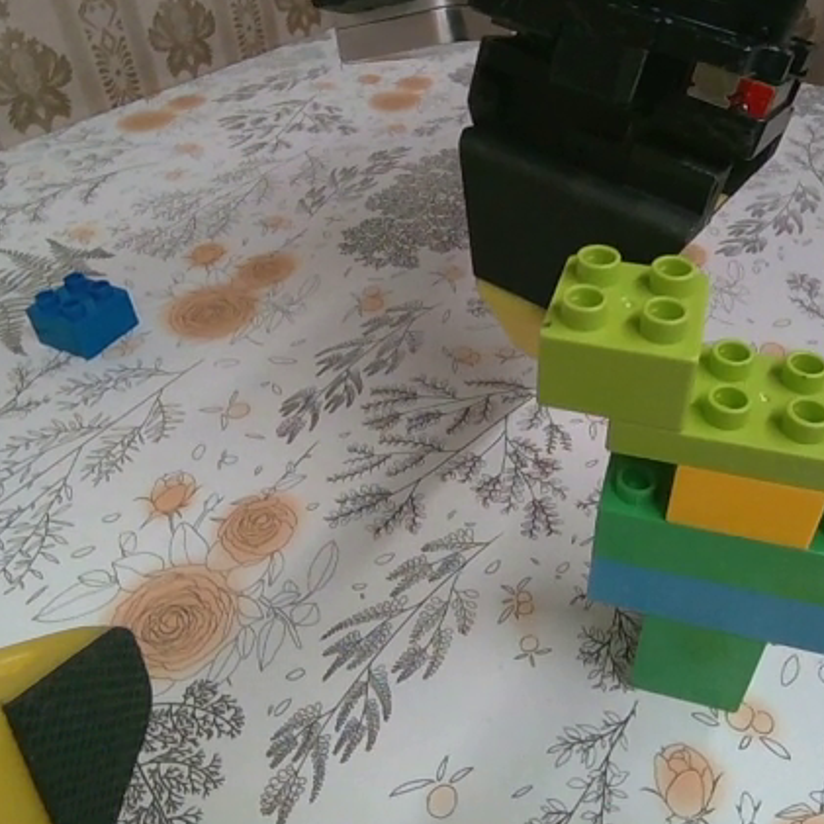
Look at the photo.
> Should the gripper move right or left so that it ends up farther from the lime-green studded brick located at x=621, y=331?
left
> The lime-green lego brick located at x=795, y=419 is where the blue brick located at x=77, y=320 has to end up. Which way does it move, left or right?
right
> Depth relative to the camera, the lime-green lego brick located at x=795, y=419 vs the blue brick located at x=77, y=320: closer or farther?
closer
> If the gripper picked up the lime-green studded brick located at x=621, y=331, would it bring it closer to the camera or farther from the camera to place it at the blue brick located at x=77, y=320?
farther
